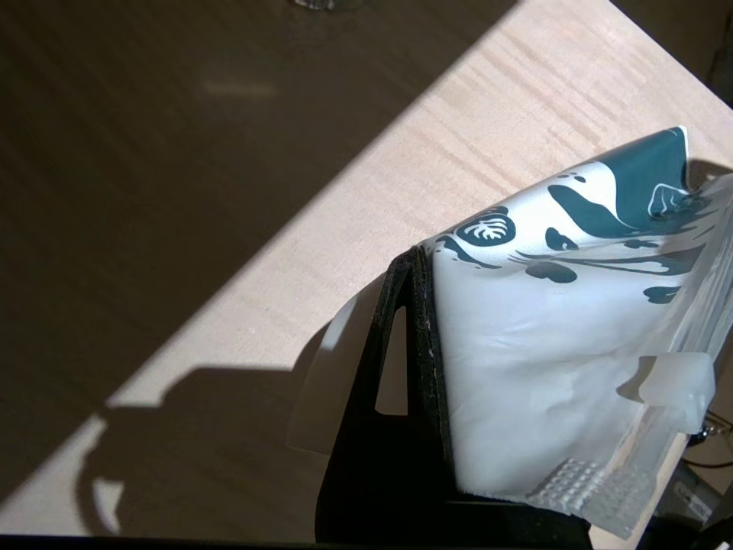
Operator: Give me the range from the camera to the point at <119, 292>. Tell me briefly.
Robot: Maybe 18.5cm.
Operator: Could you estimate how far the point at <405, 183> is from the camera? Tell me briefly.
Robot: The point at <405, 183> sits about 22.3cm away.
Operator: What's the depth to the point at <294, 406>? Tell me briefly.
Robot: About 18.7cm.
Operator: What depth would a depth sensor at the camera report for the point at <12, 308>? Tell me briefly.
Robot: About 17.6cm from the camera.
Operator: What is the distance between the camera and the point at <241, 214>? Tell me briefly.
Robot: Approximately 20.3cm.
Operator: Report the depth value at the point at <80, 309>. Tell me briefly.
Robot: 18.1cm or so.
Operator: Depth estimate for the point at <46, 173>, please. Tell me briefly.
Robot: Its depth is about 19.1cm.
